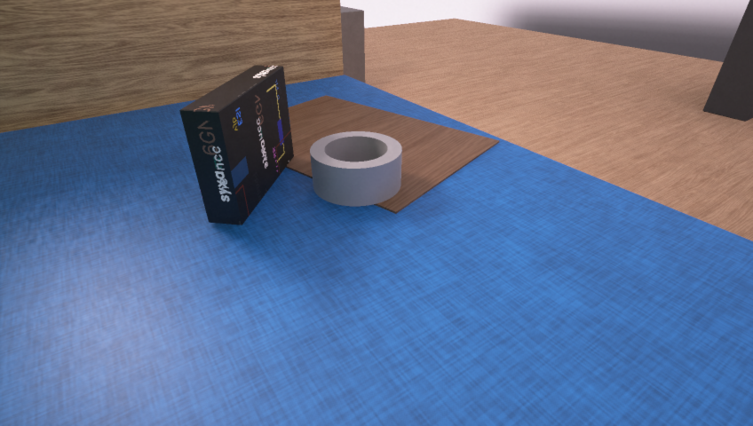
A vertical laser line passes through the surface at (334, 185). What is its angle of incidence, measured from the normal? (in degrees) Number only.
90
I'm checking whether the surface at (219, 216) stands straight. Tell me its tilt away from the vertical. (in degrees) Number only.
0
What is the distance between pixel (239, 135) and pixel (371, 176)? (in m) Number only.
0.144
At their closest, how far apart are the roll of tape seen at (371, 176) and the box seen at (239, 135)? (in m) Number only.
0.049
